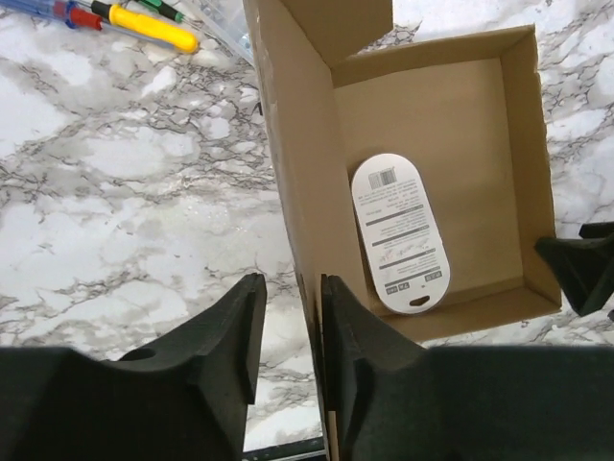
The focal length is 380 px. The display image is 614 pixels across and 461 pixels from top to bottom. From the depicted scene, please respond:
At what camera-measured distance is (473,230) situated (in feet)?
1.320

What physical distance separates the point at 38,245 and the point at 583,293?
0.520 meters

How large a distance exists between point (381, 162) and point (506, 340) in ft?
0.817

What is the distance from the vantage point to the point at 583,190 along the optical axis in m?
0.402

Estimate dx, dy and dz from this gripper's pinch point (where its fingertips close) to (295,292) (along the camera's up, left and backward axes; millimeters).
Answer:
(-43, 9, -258)

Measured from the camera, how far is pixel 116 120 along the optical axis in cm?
37.6

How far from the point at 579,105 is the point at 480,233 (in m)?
0.168

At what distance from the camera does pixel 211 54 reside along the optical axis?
0.371 m

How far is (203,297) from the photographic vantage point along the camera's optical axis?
1.325 feet

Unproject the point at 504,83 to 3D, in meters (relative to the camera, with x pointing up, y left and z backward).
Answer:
(0.155, -0.198, -0.380)

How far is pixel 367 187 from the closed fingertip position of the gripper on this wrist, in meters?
0.240

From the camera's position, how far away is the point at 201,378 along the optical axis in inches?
2.36

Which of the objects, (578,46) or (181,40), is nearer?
(181,40)

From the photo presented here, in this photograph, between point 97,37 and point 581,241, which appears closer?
point 581,241

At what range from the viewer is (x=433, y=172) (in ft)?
1.289

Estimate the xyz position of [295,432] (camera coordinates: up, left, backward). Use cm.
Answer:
(-22.7, 1.7, -42.9)

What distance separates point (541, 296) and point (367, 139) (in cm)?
24.1

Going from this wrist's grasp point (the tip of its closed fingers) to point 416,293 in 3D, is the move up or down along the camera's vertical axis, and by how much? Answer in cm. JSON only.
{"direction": "down", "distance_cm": 4.2}

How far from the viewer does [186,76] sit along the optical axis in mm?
373

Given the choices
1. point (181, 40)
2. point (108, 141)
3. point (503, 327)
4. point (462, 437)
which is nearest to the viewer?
point (462, 437)

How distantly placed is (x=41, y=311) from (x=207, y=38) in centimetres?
33.5

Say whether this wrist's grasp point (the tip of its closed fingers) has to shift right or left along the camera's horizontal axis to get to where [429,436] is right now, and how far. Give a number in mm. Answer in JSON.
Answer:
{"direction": "right", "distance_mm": 17}

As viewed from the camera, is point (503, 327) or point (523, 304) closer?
point (523, 304)

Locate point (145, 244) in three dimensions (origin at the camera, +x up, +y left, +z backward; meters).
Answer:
(-0.010, 0.173, -0.394)

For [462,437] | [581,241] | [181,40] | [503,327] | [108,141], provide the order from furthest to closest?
[503,327], [108,141], [181,40], [581,241], [462,437]

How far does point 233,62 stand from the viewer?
1.222 feet

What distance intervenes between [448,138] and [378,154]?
75 millimetres
